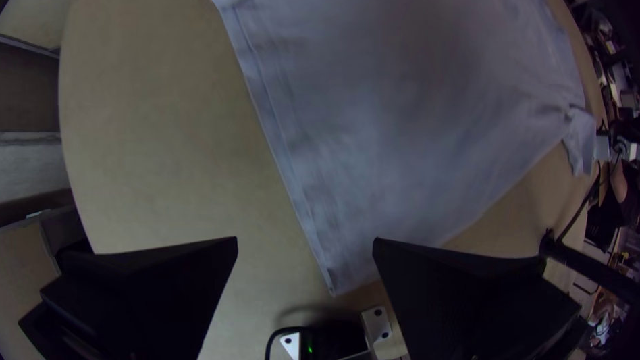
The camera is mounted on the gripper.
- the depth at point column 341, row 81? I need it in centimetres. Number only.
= 18.2
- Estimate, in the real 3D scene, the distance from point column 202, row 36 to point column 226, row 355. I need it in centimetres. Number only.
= 34.9
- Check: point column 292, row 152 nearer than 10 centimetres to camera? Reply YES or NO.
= NO
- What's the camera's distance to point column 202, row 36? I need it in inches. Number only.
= 6.7
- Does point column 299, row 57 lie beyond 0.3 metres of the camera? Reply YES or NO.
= NO
